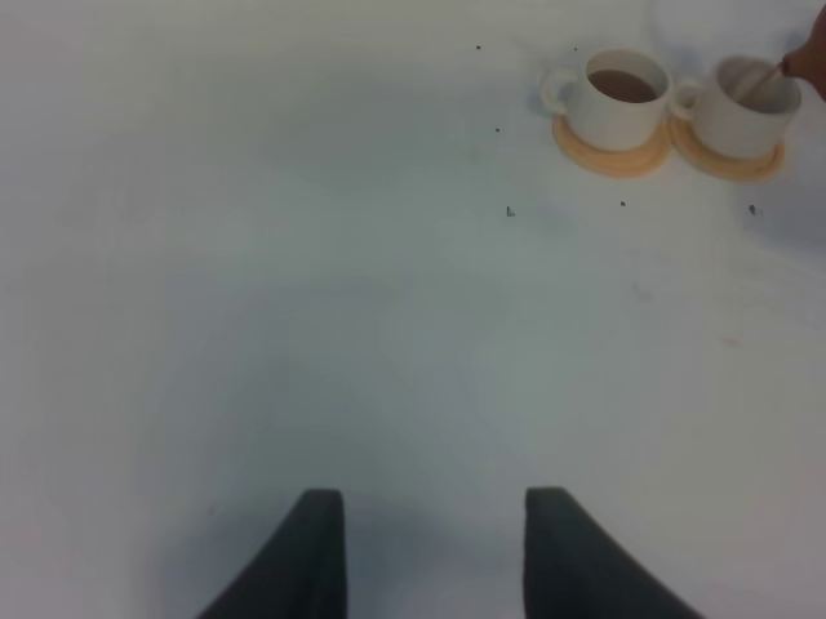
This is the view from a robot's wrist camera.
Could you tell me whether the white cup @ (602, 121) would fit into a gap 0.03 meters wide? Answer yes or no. No.
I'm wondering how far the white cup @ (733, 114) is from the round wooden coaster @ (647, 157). Around 0.052 meters.
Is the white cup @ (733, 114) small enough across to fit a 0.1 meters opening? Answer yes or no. Yes.
